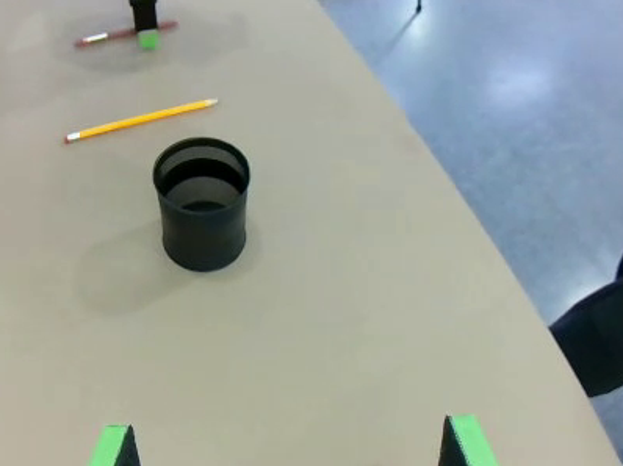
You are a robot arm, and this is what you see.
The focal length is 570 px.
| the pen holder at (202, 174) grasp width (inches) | 3 |
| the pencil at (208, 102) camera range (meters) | 0.64 |
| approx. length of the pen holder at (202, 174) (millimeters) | 123 |
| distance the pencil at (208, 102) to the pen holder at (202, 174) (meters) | 0.16 |
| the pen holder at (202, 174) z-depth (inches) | 21 |
